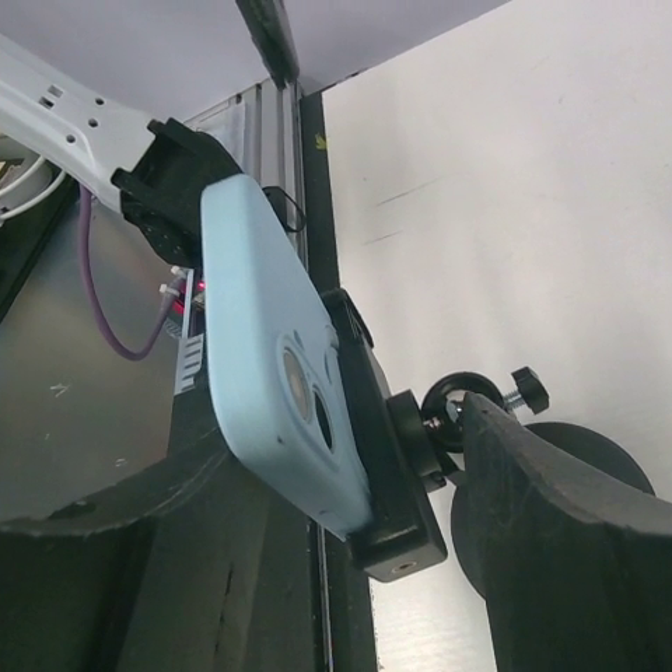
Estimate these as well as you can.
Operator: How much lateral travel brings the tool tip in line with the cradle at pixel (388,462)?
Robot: right by 0.5 cm
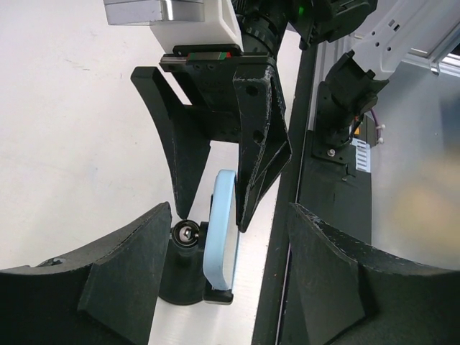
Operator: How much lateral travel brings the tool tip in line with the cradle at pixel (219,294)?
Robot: left by 0.8 cm
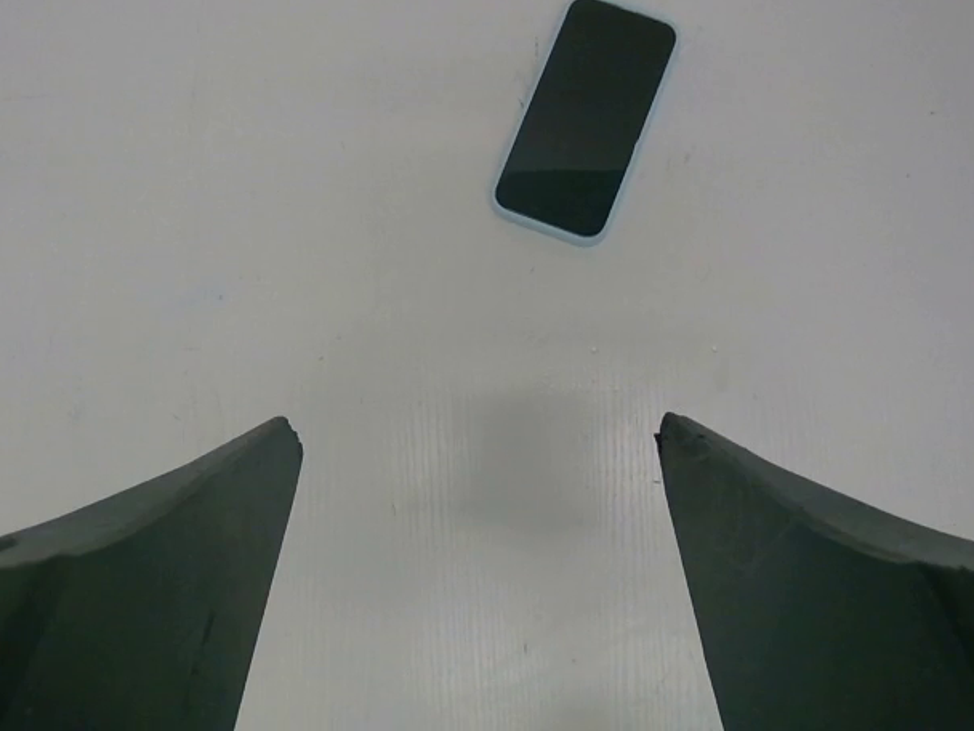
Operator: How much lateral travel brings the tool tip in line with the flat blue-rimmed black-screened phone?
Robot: right by 6.3 cm
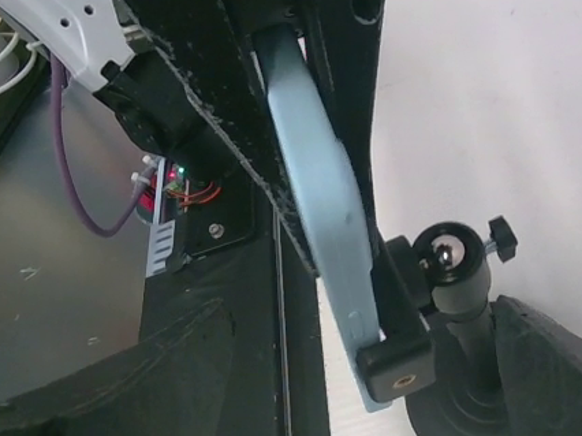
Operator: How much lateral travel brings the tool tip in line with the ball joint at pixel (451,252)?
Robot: right by 3.2 cm
